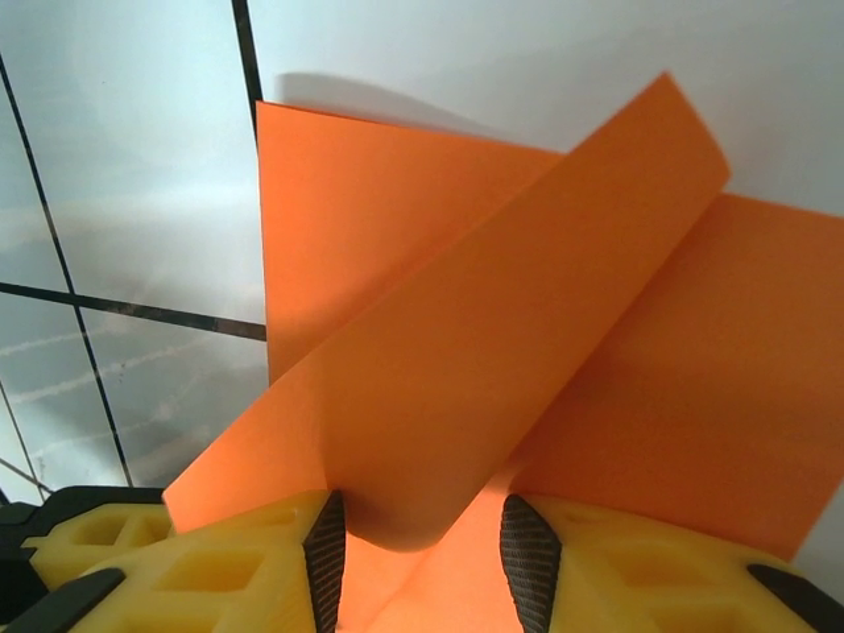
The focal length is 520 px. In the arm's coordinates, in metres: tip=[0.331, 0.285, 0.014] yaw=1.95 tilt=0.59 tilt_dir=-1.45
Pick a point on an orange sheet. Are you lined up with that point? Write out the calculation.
Orange sheet: pixel (695, 421)
Spot straight below the gripper: (433, 514)
Offset right in the picture ≈ 0.038 m
Offset up in the picture ≈ 0.029 m
Picture right, in the arm's axes = (cos(yaw), sin(yaw)) = (cos(1.95), sin(1.95)) = (-0.370, 0.929)
Picture up, in the arm's axes = (-sin(yaw), cos(yaw)) = (-0.929, -0.370)
Move = offset right × picture right + offset up × picture up = 0.038 × (-0.370, 0.929) + 0.029 × (-0.929, -0.370) = (-0.041, 0.025) m
New position = tip + move = (0.331, 0.285) + (-0.041, 0.025) = (0.290, 0.310) m
Length of the move = √((-0.041)² + 0.025²) = 0.048 m
Lined up (within 0.02 m)? 0.048 ≥ 0.02, so no
